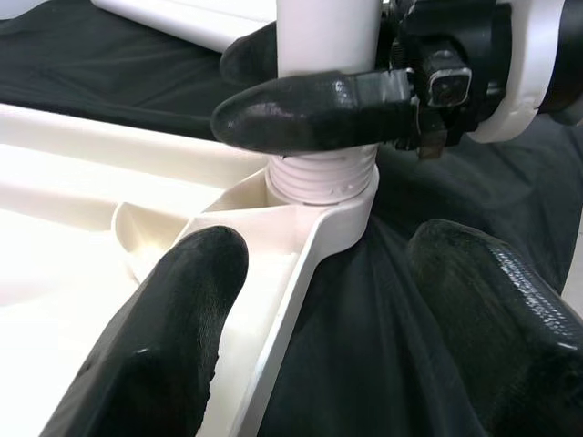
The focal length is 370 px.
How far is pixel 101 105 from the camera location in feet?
0.951

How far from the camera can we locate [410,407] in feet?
0.420

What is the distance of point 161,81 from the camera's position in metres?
0.320

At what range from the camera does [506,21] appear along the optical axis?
11.0cm

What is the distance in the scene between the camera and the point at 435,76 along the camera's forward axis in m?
0.107

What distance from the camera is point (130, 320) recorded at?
0.062 meters

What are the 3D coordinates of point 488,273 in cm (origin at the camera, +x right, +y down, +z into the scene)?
(3.6, 1.1, 6.9)

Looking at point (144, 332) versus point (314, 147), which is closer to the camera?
point (144, 332)

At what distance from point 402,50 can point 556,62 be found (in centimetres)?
4.5

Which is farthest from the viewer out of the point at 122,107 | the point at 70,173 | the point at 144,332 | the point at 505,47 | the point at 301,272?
the point at 122,107

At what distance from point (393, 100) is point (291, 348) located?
9.6 cm

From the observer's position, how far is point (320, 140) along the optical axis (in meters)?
0.117

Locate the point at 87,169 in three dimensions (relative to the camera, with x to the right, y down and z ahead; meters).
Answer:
(-0.120, -0.027, 0.212)

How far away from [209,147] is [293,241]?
0.229 ft

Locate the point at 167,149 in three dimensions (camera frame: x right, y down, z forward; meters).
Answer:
(-0.070, -0.036, 0.199)

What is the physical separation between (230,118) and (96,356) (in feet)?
0.274

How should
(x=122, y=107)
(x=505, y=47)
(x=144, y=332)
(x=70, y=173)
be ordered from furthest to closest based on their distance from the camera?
(x=122, y=107), (x=70, y=173), (x=505, y=47), (x=144, y=332)

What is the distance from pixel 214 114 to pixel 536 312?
0.107m

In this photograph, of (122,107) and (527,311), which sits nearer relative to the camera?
(527,311)

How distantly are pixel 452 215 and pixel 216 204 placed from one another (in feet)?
0.387

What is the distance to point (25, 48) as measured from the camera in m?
0.370

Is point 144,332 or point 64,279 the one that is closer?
point 144,332

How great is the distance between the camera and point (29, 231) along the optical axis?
0.189m
